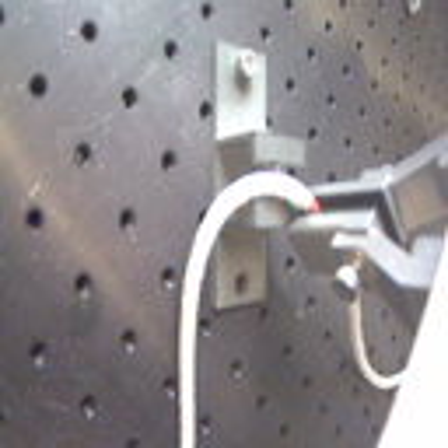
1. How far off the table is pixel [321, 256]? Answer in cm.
Pixel [321, 256] is 4.4 centimetres above the table.
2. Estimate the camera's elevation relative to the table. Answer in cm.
The lens's height over the table is 12.6 centimetres.
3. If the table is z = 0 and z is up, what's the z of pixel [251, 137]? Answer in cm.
Pixel [251, 137] is 2.6 centimetres above the table.
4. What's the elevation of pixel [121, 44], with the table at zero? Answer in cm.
Measured up from the table, pixel [121, 44] is at 0.0 centimetres.
